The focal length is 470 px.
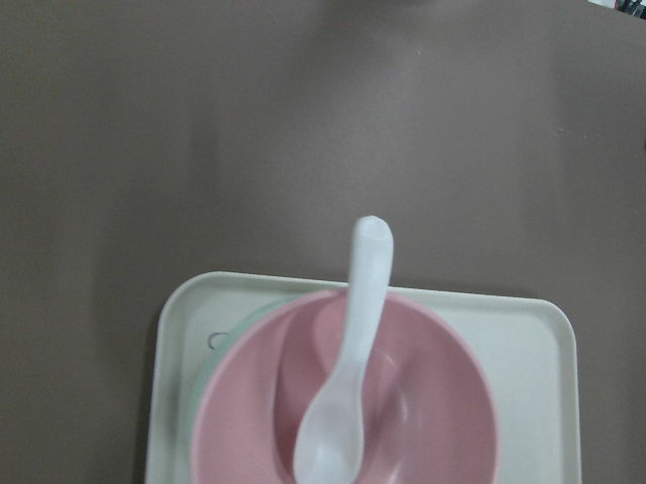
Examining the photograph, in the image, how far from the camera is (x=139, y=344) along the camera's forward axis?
0.883ft

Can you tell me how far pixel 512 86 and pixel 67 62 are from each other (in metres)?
0.33

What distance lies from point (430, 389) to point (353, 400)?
40 mm

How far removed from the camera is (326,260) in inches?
12.42

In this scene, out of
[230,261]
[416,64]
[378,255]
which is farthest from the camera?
[416,64]

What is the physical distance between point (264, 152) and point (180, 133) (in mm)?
55

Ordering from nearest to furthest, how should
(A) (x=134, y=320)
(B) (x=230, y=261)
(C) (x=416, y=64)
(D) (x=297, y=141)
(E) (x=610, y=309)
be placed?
(A) (x=134, y=320)
(B) (x=230, y=261)
(D) (x=297, y=141)
(C) (x=416, y=64)
(E) (x=610, y=309)

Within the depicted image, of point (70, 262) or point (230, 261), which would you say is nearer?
point (70, 262)

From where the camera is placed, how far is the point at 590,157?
0.41 m

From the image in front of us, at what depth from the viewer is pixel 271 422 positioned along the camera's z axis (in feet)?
0.79

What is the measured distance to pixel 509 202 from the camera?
0.38m

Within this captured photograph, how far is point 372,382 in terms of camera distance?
25.5 centimetres

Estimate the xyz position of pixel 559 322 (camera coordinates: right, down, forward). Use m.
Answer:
(0.184, 0.060, 0.366)

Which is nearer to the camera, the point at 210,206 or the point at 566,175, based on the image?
the point at 210,206

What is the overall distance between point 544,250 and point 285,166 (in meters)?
0.22

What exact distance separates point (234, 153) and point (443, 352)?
17.8 centimetres

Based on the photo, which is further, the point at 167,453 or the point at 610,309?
the point at 610,309

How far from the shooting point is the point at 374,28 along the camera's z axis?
1.161ft

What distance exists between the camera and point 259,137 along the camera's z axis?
12.28 inches

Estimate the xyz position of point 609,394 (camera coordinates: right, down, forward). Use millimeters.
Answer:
(233, 122, 381)

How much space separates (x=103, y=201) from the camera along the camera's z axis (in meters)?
0.27

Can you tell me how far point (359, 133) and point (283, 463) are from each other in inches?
8.68

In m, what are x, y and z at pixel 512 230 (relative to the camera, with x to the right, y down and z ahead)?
(0.149, -0.011, 0.372)
